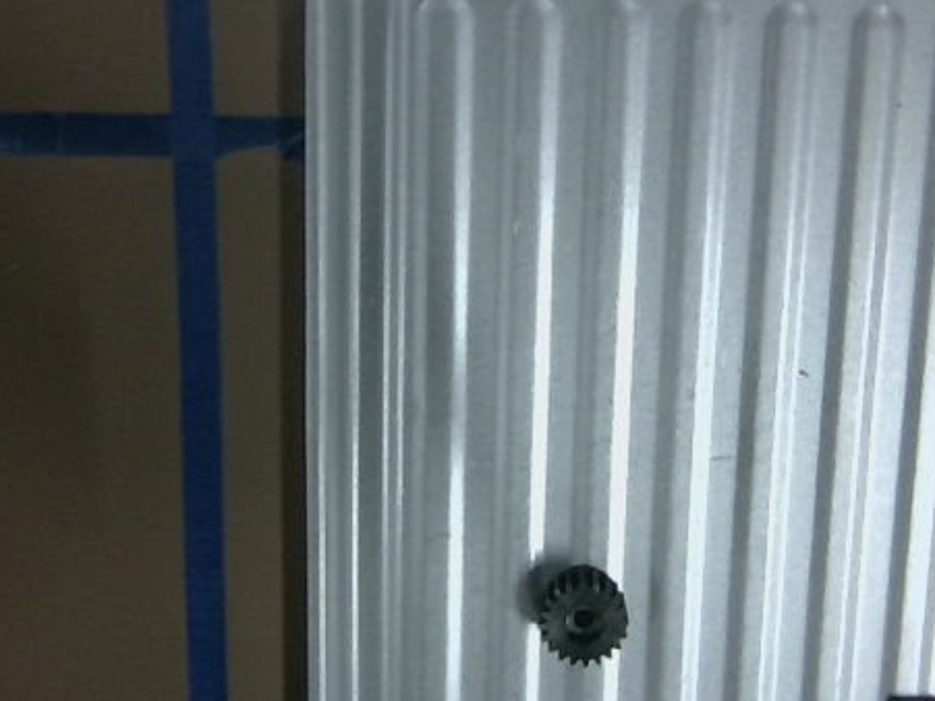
1. As a diptych made by cutting this image in two, which panel omits the part of the ribbed silver tray at x=743, y=225, left or right?
Left.
2. Would a small pan to the left move the ribbed silver tray at x=743, y=225 closer to the edge of the picture?
Yes.
